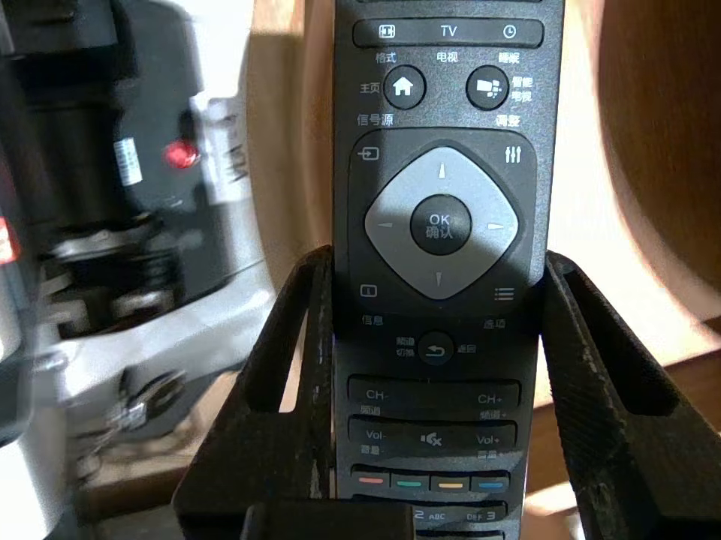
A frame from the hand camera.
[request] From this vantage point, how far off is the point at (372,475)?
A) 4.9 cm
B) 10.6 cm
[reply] B
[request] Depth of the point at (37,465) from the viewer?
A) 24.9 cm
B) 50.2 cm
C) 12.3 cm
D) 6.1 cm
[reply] A
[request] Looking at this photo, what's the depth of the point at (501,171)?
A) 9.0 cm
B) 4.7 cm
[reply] A
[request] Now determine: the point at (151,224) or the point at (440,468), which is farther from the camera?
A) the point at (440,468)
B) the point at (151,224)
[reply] B
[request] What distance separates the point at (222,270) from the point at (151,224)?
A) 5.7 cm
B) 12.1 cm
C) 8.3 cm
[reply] C
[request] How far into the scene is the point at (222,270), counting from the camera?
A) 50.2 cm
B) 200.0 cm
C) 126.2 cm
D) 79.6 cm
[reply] A
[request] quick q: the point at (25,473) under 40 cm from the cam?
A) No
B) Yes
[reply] B
